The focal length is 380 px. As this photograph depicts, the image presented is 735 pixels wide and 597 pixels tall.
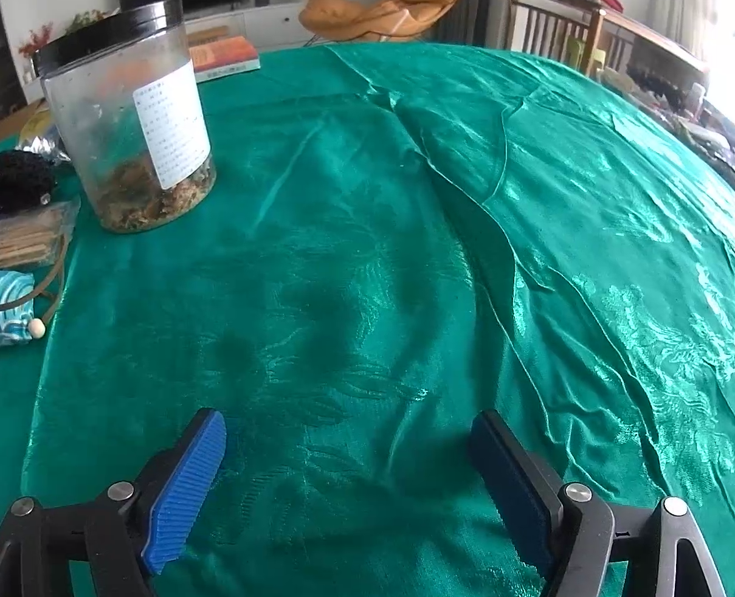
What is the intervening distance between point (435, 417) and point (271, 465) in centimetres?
5.7

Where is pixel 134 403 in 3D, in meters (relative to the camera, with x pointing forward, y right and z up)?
(0.119, -0.088, -0.039)

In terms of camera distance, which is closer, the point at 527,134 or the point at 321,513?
the point at 321,513

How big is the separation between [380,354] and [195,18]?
2867 millimetres

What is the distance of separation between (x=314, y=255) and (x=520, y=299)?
0.308 ft

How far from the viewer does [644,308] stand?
0.518 ft

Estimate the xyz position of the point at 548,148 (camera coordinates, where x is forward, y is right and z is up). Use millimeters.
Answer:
(261, 146, 121)

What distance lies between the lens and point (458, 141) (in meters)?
0.247

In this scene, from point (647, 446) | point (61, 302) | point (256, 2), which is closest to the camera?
point (647, 446)

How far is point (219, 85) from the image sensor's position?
0.344 m

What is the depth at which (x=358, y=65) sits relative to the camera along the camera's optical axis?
1.234 ft

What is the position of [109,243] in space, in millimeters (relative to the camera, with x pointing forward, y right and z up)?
(177, -146, 33)

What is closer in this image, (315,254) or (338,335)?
(338,335)

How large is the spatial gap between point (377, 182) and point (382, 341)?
0.357 ft

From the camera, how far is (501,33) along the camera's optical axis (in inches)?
70.78

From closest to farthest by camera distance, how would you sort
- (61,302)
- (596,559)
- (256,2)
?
(596,559) < (61,302) < (256,2)

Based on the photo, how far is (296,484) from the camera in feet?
0.346

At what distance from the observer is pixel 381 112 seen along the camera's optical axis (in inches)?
10.94

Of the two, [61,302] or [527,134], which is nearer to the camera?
[61,302]

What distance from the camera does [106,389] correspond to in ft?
0.397

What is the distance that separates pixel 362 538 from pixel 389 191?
170 mm

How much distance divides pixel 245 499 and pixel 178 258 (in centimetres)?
12.1

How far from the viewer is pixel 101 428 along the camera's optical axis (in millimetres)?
110
